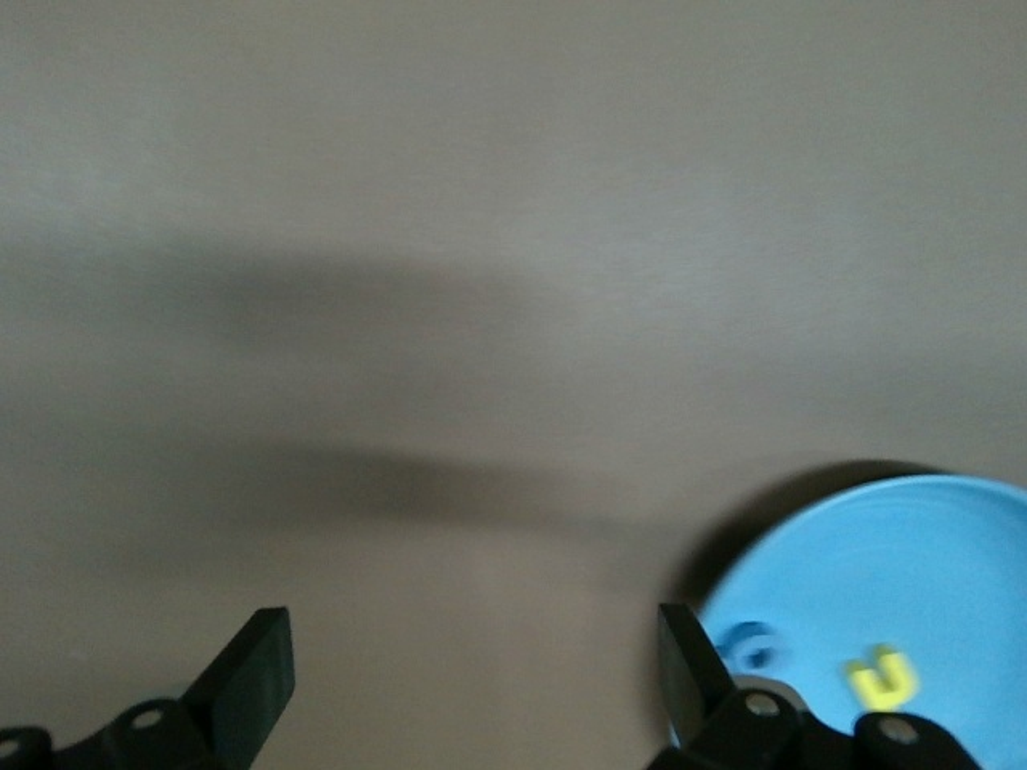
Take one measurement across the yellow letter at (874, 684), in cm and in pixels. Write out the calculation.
Actual size: about 2.8 cm
Edge pixels: (855, 696), (909, 663)
Size in pixels = sqrt((909 - 855)^2 + (696 - 663)^2) = 63 px
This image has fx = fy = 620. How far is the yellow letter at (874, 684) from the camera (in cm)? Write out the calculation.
Distance = focal length * actual size / size in pixels = 620 * 2.8 / 63 = 27.6 cm
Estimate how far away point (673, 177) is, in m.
0.245
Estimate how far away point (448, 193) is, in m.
0.243
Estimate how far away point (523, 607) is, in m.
0.273
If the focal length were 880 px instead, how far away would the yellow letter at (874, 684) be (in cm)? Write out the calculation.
Distance = focal length * actual size / size in pixels = 880 * 2.8 / 63 = 39.1 cm
